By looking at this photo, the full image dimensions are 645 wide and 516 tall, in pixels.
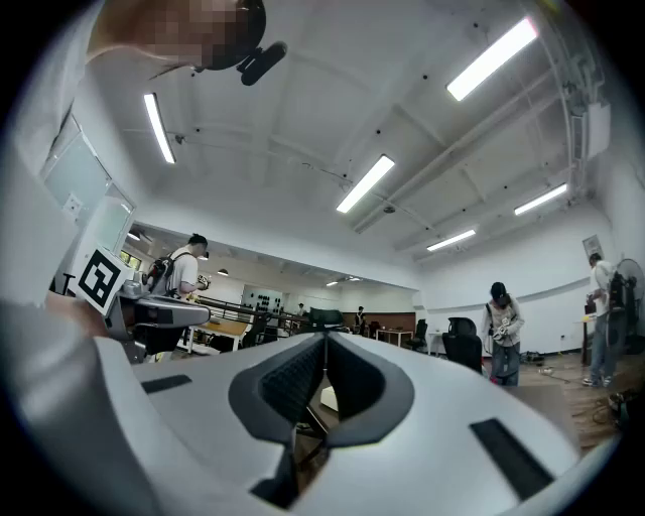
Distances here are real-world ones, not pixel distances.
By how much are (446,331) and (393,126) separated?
5.12 meters

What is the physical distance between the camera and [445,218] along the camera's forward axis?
303.7 centimetres

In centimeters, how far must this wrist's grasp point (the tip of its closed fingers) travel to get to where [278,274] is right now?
571.5

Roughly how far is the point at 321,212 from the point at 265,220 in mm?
1464

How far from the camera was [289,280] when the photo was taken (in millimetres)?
5388

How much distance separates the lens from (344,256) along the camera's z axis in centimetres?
375.4

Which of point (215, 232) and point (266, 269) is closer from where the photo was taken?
point (215, 232)

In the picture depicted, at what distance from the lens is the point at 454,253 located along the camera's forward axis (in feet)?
12.43

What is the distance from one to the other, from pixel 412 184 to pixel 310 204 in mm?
2389

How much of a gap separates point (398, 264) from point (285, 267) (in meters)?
3.90

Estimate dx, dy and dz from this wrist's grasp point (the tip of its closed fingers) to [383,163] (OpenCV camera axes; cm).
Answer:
(69.3, -116.7, 146.8)

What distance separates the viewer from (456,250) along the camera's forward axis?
3547mm

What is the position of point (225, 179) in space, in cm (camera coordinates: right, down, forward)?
(-247.7, -192.2, 311.9)

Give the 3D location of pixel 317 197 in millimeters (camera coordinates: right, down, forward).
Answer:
(-182, -1449, 3485)

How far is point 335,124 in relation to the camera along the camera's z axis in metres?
1.92

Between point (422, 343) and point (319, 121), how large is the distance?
5.85m

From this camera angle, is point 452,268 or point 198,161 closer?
point 198,161

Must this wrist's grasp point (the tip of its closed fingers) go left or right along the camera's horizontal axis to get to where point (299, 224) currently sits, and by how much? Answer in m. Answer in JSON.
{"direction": "left", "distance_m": 0.608}

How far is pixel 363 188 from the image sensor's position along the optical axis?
6.525 feet

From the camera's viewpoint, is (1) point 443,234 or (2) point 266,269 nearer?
(1) point 443,234

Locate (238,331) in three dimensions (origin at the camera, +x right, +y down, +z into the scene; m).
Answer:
(-1.174, 0.990, 1.769)

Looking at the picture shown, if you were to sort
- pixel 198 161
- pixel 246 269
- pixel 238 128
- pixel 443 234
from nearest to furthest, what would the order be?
1. pixel 238 128
2. pixel 198 161
3. pixel 443 234
4. pixel 246 269

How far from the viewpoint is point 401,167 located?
93.21 inches

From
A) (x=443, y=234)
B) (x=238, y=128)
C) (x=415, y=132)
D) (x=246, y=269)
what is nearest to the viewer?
(x=415, y=132)

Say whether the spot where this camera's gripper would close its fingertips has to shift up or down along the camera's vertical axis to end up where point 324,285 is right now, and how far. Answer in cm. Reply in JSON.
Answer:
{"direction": "down", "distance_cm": 102.2}

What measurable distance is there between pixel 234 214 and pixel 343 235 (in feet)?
8.80

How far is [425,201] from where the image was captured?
278.9 cm
